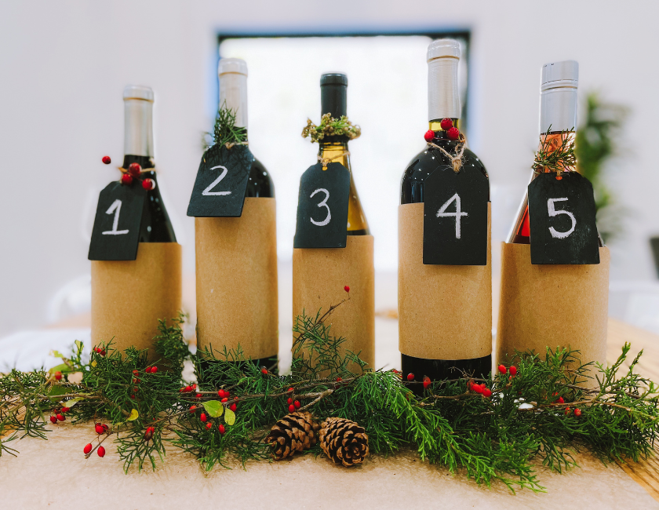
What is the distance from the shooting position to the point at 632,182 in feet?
9.11

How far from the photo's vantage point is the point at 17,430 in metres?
0.44

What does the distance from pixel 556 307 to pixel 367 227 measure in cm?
23

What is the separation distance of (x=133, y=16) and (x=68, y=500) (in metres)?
3.02

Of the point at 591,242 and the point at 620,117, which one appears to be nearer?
the point at 591,242

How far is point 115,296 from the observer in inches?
20.3

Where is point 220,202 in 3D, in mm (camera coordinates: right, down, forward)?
(-121, -58, 468)

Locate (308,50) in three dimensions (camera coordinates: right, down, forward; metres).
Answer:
(-0.15, -1.50, 3.10)

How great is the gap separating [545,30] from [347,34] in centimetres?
137

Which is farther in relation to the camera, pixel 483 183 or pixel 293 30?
pixel 293 30

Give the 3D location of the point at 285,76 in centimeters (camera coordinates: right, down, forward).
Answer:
(-32, -131, 310)

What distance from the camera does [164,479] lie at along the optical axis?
354 millimetres

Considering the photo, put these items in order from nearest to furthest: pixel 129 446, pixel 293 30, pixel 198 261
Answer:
pixel 129 446 < pixel 198 261 < pixel 293 30

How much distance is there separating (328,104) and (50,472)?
0.45 m

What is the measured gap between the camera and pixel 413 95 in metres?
3.10

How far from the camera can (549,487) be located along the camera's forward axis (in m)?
0.34

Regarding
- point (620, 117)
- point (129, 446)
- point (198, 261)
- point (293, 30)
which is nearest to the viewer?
point (129, 446)

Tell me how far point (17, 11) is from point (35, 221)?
730 millimetres

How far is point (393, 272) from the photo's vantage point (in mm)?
2574

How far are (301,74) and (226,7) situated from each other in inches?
27.6

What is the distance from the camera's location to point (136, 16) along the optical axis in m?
2.66

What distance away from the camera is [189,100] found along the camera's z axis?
3.02 m

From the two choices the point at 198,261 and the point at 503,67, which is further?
the point at 503,67
